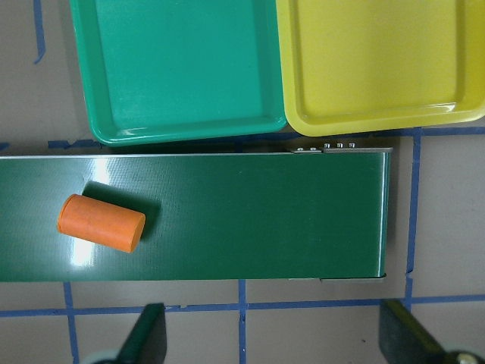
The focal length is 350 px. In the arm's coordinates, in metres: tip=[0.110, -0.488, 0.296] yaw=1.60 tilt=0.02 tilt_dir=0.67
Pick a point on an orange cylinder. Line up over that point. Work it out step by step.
Orange cylinder: pixel (93, 220)
Spot straight below the gripper: (253, 206)
Offset right in the picture ≈ -0.176 m
Offset up in the picture ≈ -0.008 m
Picture right, in the arm's axes = (cos(yaw), sin(yaw)) = (cos(1.60), sin(1.60)) = (-0.029, 1.000)
Picture up, in the arm's axes = (-sin(yaw), cos(yaw)) = (-1.000, -0.029)
Move = offset right · picture right + offset up · picture up = -0.176 · (-0.029, 1.000) + (-0.008) · (-1.000, -0.029) = (0.013, -0.176) m
Target = tip + move = (0.110, -0.488) + (0.013, -0.176) = (0.123, -0.664) m
Length of the move = √(0.013² + (-0.176)²) = 0.176 m
Lined up before moving (within 0.02 m)? 0.176 ≥ 0.02, so no
